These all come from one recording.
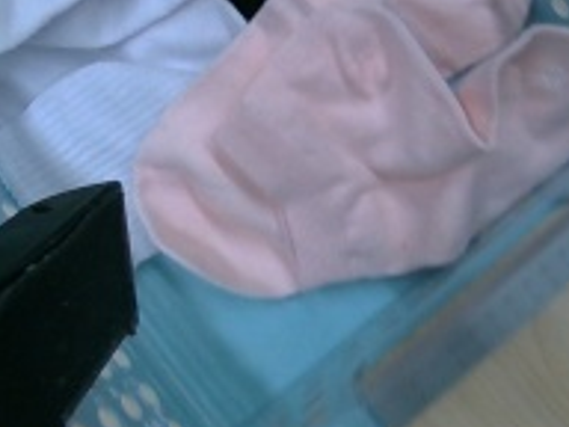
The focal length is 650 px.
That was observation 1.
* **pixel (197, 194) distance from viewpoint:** 226 mm
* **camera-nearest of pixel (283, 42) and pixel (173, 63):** pixel (283, 42)
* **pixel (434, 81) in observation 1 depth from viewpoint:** 200 mm
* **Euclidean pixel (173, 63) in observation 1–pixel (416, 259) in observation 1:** 111 mm
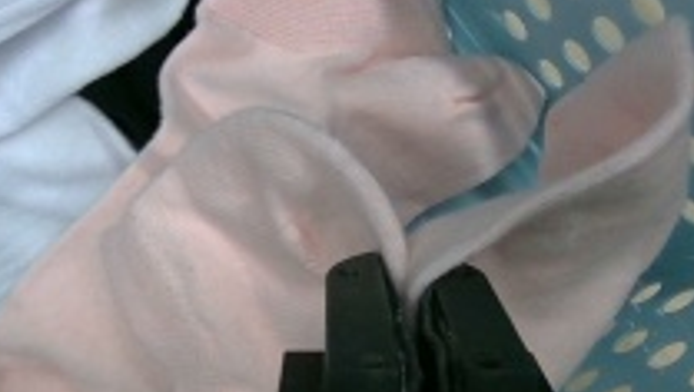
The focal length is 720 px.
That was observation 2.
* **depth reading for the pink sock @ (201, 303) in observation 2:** 149 mm
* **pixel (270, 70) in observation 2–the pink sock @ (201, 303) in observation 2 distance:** 61 mm
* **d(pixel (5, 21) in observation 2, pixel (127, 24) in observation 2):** 26 mm
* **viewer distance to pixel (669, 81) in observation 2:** 117 mm
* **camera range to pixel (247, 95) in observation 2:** 171 mm
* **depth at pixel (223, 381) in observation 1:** 238 mm
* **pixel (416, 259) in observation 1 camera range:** 221 mm
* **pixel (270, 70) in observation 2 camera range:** 177 mm
